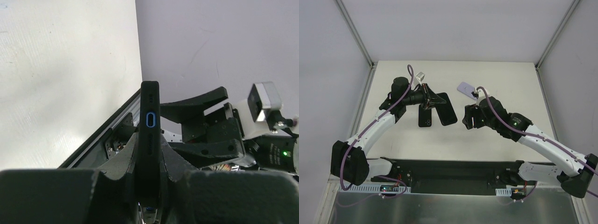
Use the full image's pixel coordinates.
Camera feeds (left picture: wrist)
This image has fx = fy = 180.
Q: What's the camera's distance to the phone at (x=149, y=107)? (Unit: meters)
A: 0.109 meters
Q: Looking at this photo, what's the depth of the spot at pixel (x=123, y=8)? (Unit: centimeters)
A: 58.3 centimeters
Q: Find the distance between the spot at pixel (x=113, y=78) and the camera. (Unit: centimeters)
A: 57.0 centimeters
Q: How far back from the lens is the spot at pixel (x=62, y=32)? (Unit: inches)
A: 14.3 inches
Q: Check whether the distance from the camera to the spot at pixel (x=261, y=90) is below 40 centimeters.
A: yes
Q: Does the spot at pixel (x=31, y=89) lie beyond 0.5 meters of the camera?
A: no
